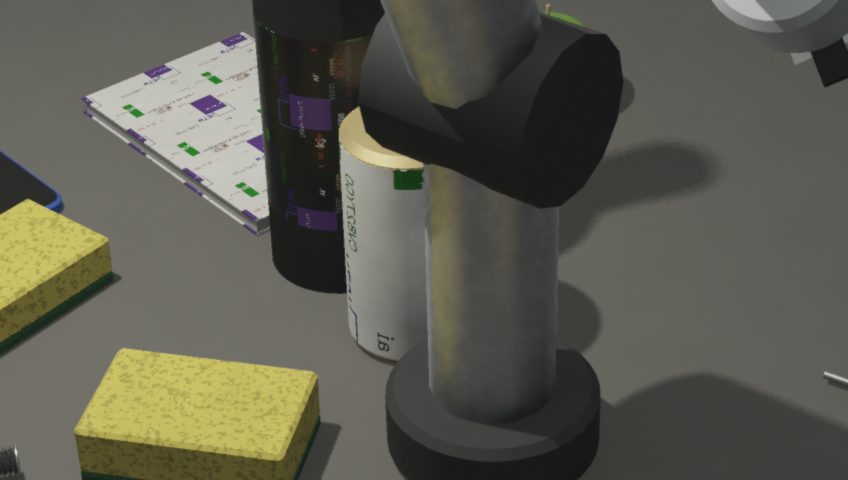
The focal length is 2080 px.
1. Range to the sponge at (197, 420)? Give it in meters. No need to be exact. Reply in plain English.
Somewhere near 0.95 metres.
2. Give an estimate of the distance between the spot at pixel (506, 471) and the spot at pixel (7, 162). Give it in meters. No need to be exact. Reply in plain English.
Close to 0.40 metres.
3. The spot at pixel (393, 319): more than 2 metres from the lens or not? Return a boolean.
false
